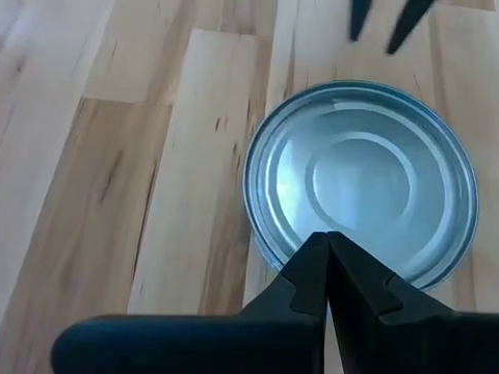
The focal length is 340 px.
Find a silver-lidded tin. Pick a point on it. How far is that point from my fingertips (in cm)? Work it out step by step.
Where the fingertips would meet: at (329, 248), depth ≈ 11.0 cm
Silver-lidded tin: at (360, 171), depth ≈ 13.1 cm
Ahead = object depth - fingertip depth = 13.1 - 11.0 = 2.1 cm
Right of the fingertips ≈ 1.4 cm
Down from the fingertips ≈ -2.6 cm
Total distance = √(ahead² + right² + down²) = √(2.1² + 1.4² + (-2.6)²) = 3.6 cm
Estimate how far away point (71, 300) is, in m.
0.127
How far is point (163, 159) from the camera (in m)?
0.151
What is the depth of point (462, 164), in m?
0.126
